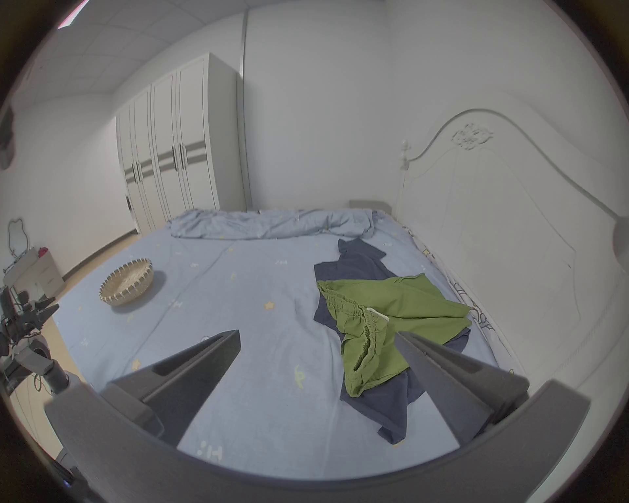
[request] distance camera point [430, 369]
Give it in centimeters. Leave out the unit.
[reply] 5.6
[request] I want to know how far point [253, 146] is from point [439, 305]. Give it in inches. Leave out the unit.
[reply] 78.8
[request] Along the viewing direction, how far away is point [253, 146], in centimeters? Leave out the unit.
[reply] 157.9
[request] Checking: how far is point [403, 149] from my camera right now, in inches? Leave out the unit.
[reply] 39.4
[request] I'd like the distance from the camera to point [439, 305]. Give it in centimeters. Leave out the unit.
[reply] 40.3
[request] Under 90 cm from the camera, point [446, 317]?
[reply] Yes
